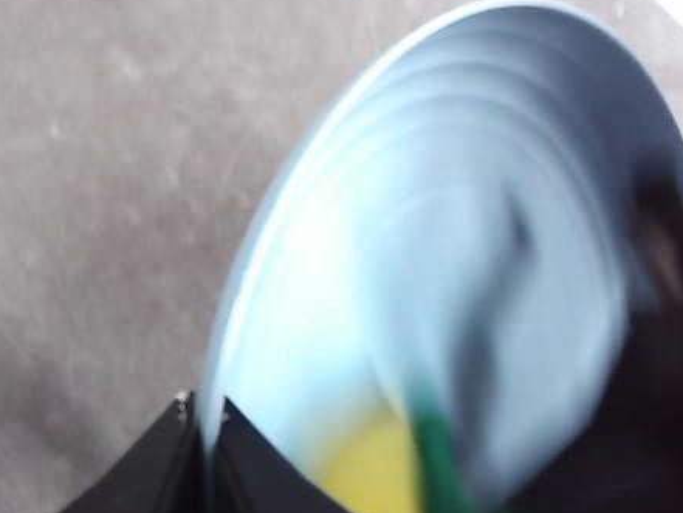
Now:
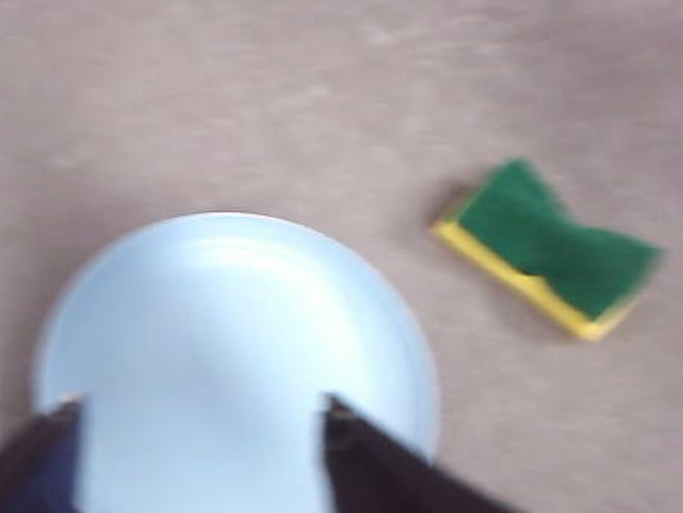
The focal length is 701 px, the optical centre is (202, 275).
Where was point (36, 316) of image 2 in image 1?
out of view
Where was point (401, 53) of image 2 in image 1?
[147, 91]
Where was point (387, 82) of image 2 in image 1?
[132, 125]
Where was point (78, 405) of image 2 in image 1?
on the gripper
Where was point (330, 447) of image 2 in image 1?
on the gripper
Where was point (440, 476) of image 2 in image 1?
on the gripper
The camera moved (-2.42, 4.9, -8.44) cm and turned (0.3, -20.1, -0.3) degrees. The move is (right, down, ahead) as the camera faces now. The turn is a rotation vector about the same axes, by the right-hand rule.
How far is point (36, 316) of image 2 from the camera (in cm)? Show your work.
In image 1: out of view, so can't triangulate
Depth ≈ 40.7 cm
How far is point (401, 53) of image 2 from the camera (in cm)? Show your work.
In image 1: (147, 91)
Lens distortion: small
Without the rotation = (147, 91) rotated by (-0.3, 20.1, 0.3) degrees = (399, 89)
Disparity in y = 89 − 53 = 36 px
Pixels from centre = 89 − 275 = -186 px
Depth = (focal length × move down − pixels from centre × move ahead) / disparity = (701 × 4.9 − (-186) × (-8.44)) / 36 = (3434.9 − 1569.84) / 36 = 1865.06 / 36 = 51.8 cm
